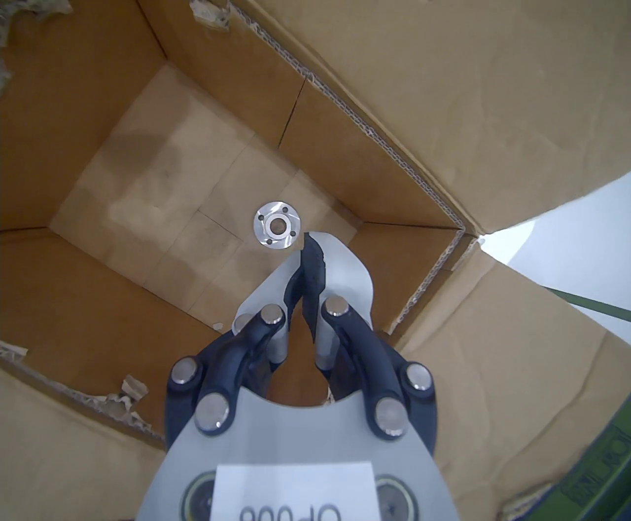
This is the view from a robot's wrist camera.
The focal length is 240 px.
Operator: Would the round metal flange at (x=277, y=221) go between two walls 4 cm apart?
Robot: no
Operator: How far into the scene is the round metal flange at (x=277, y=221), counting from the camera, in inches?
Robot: ~11.1 in
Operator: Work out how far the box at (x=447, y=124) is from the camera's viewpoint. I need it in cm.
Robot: ~11.7 cm
